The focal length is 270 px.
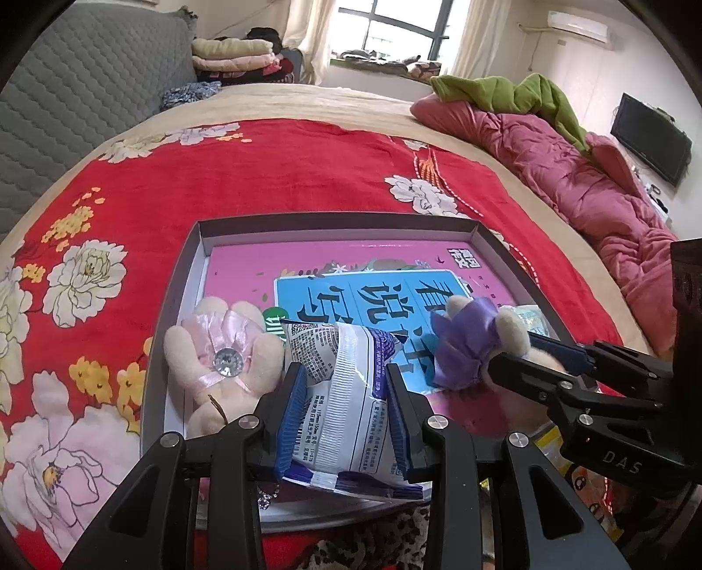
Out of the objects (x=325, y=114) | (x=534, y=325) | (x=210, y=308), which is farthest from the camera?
(x=325, y=114)

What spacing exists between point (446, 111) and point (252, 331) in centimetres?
99.5

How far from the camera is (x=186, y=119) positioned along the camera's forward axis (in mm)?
509

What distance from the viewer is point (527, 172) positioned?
608 mm

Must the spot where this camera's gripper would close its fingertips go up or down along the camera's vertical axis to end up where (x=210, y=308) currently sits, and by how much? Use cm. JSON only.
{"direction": "up", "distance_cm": 3.0}

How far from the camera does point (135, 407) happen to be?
0.384 ft

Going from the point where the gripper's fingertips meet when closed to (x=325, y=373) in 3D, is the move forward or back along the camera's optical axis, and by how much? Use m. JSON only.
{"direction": "back", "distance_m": 0.019}

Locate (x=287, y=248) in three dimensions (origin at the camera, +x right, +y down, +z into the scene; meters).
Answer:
(-0.053, -0.047, 0.237)

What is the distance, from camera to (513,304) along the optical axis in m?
0.23

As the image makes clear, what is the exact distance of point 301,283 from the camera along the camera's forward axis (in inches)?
8.36

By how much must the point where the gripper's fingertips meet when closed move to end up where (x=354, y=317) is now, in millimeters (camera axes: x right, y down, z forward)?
(6, -22, 65)

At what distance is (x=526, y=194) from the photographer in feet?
1.81

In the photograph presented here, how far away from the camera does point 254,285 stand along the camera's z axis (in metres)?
0.20

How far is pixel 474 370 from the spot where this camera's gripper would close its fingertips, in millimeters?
81

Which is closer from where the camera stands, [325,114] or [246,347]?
[246,347]

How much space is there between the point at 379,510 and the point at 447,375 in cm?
9.7

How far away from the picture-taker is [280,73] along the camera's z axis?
1.21 meters

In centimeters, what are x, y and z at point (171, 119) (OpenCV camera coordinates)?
(-49.4, -51.3, 51.6)

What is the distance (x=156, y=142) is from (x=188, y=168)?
0.18 meters

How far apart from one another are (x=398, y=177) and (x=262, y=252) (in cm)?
25.2

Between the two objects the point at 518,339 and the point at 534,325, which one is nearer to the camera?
the point at 518,339

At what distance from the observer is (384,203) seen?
1.031 ft

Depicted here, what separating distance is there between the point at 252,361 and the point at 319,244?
0.476 feet

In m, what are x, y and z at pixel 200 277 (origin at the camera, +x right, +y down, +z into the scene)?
(-0.119, -0.019, 0.199)

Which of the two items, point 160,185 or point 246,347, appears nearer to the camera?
point 246,347

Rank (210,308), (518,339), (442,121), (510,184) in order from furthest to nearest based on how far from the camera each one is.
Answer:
(442,121)
(510,184)
(210,308)
(518,339)
